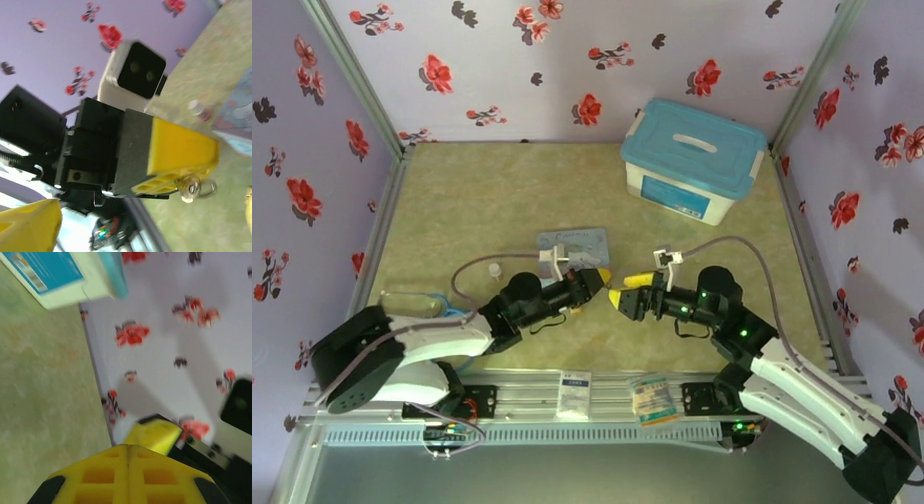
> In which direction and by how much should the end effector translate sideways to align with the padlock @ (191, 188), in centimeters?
2.3 right
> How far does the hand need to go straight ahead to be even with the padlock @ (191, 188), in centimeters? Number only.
2.5
